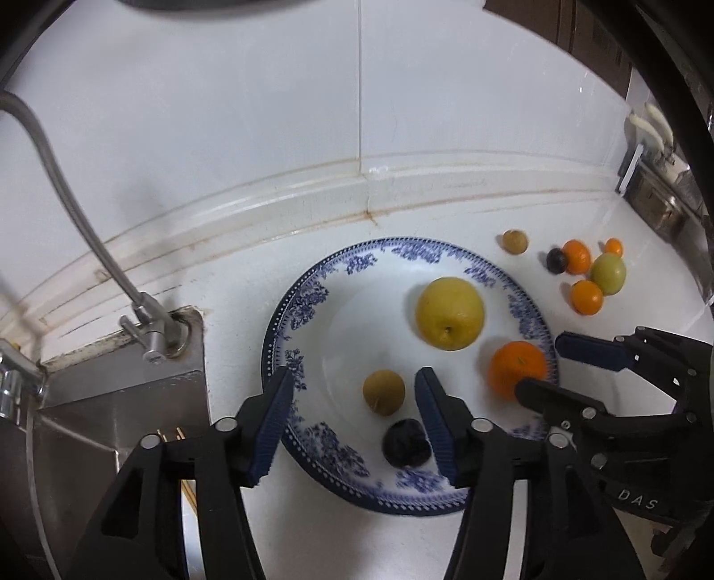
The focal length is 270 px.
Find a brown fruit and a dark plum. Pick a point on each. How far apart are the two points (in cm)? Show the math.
Brown fruit: at (384, 393), depth ≈ 15.1 cm
Dark plum: at (407, 442), depth ≈ 13.2 cm
Difference in the image plane ≈ 2.6 cm
Depth difference = 15.1 - 13.2 = 1.9 cm
Distance = sqrt(difference in the image plane^2 + depth difference^2) = sqrt(2.6^2 + 1.9^2) = 3.2 cm
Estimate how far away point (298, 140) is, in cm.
20.9
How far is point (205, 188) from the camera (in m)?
0.21
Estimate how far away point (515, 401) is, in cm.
15.3
